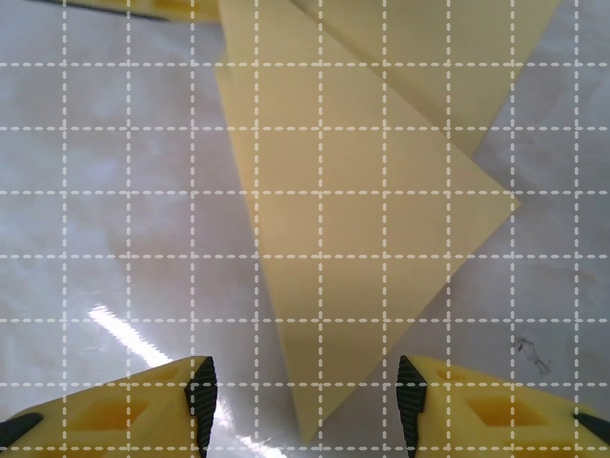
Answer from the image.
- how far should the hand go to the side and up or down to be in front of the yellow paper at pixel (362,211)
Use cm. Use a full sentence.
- The sideways and vertical offset from the gripper's axis to the yellow paper at pixel (362,211) is 1.9cm to the right and 2.5cm up.
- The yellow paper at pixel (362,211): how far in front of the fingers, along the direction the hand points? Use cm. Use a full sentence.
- Depth-wise, along the approach, the yellow paper at pixel (362,211) lies in front of the fingers by 4.7cm.
